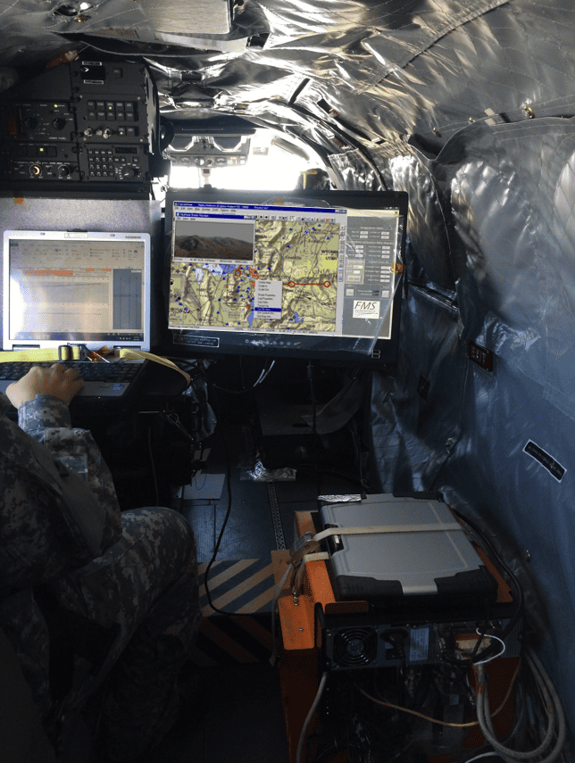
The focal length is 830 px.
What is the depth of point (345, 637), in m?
1.526
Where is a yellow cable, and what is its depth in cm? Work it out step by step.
Position in the image: (445, 723)
Endpoints: (364, 696), (505, 701)
Span in the image = √((505 − 364)² + (701 − 696)²) = 141 px
Physical span ≈ 26.6 cm
Distance from the camera = focal length × physical span / span in the image = 830 × 26.6 / 141 = 156.6 cm
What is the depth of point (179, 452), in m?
2.211
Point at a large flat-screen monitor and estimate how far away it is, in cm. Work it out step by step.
Position in the image: (287, 273)
Endpoints: (171, 266), (400, 280)
Span in the image = √((400 − 171)² + (280 − 266)²) = 229 px
Physical span ≈ 54.7 cm
Distance from the camera = focal length × physical span / span in the image = 830 × 54.7 / 229 = 198.3 cm
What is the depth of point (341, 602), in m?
1.528
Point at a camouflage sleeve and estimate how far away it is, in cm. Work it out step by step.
Position in the image: (71, 448)
Endpoints: (30, 400), (120, 532)
Span in the image = √((120 − 30)² + (532 − 400)²) = 160 px
Physical span ≈ 29.3 cm
Distance from the camera = focal length × physical span / span in the image = 830 × 29.3 / 160 = 152.0 cm
